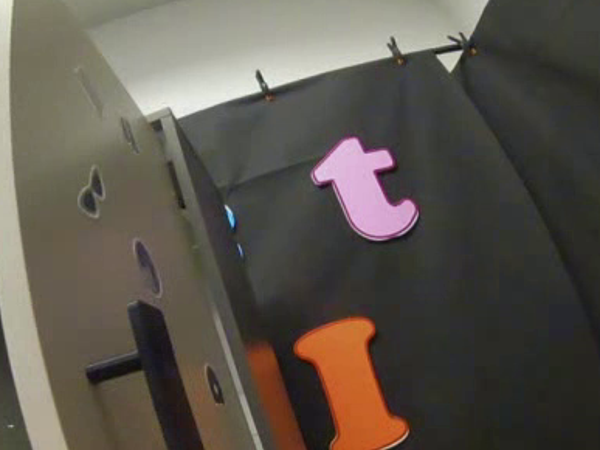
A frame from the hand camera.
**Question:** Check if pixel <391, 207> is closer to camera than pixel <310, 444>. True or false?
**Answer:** false

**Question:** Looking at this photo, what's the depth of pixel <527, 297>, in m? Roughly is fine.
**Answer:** 0.90

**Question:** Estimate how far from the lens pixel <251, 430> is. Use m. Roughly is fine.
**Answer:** 0.44

